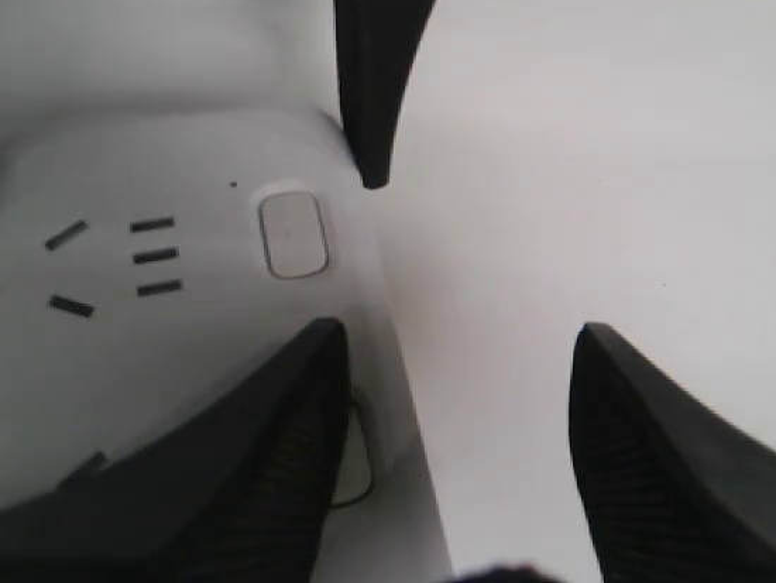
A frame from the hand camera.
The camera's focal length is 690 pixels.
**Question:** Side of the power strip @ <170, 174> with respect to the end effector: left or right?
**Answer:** Easy: left.

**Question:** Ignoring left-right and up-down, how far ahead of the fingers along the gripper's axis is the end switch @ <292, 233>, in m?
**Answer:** Something like 0.019 meters.

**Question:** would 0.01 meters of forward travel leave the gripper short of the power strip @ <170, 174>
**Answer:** Yes

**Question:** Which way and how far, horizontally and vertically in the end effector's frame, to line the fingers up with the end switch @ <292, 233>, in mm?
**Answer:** It's 31 millimeters left and 25 millimeters up.

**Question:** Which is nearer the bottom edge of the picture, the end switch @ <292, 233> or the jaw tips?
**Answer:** The jaw tips are closer to the bottom edge than the end switch @ <292, 233>.

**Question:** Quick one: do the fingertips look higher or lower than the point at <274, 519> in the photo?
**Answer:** The fingertips are higher in the photo.

